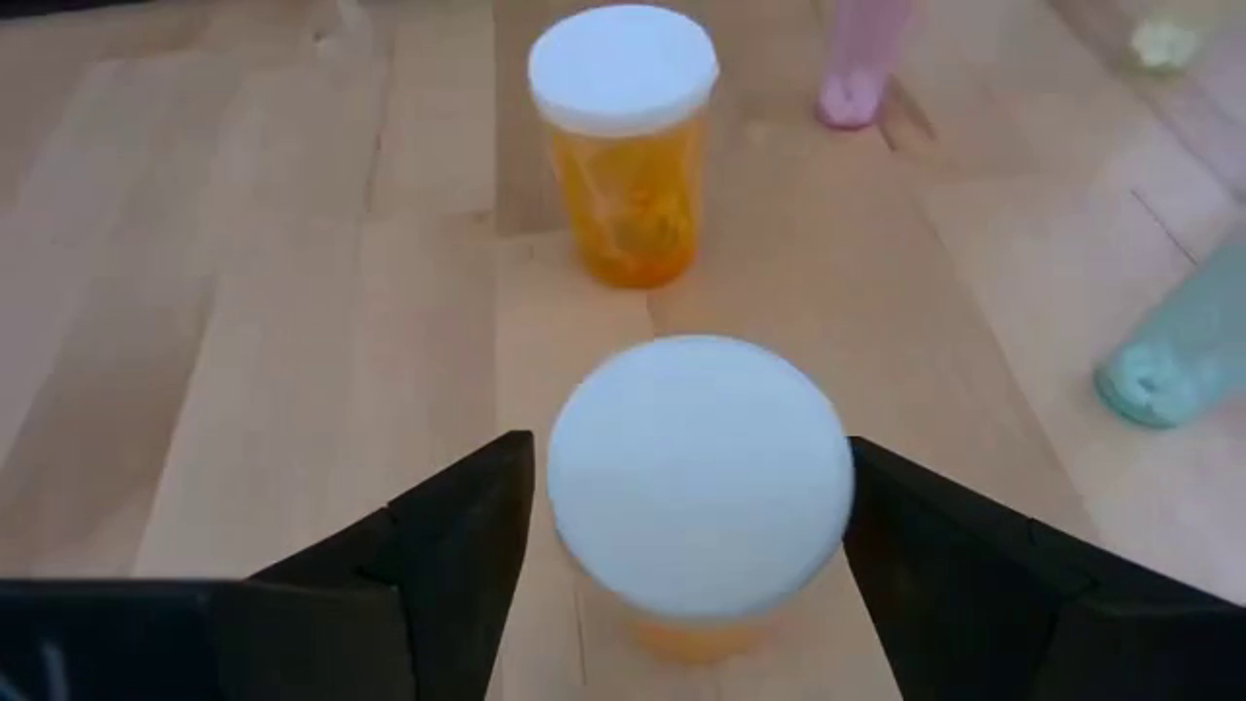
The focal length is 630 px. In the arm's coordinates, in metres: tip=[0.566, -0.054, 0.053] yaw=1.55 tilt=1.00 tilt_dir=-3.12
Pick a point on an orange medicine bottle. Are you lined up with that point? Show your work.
Orange medicine bottle: pixel (696, 485)
Going straight down, the gripper lands at: (686, 467)
Error right in the image ≈ 0.000 m
Error up in the image ≈ -0.012 m
Image right, in the arm's axes = (cos(yaw), sin(yaw)) = (cos(1.55), sin(1.55)) = (0.021, 1.000)
Image up, in the arm's axes = (-sin(yaw), cos(yaw)) = (-1.000, 0.021)
Move = error right * image right + error up * image up = 0.000 * (0.021, 1.000) + (-0.012) * (-1.000, 0.021) = (0.012, 0.000) m
New position = tip + move = (0.566, -0.054) + (0.012, 0.000) = (0.578, -0.054) m
Distance to move = sqrt(0.012^2 + 0.000^2) = 0.012 m
Lined up (within 0.02 m)? 0.012 < 0.02, so yes
